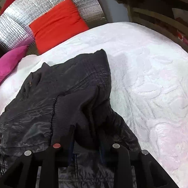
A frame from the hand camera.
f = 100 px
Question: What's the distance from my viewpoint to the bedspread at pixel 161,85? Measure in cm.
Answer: 16.7 centimeters

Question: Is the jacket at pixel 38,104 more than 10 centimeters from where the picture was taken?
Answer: yes

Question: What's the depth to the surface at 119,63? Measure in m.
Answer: 0.241 meters

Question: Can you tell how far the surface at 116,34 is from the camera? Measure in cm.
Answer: 34.1 centimeters

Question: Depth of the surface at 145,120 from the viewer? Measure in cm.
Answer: 14.9 centimeters

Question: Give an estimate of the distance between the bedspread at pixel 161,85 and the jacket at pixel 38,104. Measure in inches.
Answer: 10.6 inches

